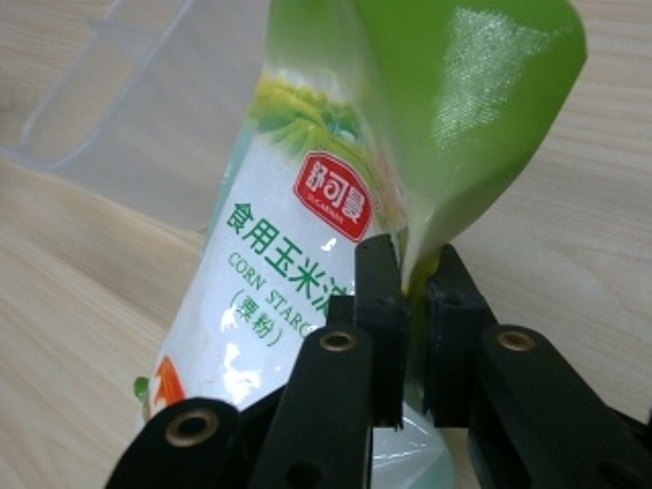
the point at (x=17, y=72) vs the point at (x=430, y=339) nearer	the point at (x=430, y=339)
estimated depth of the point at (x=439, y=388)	3.2 inches
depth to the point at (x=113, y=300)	10.6 inches
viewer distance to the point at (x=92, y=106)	11.9 inches
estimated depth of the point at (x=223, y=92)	8.5 inches
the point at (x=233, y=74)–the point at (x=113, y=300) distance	5.9 inches
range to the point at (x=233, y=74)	8.5 inches
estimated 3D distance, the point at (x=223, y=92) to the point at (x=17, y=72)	13.1 inches
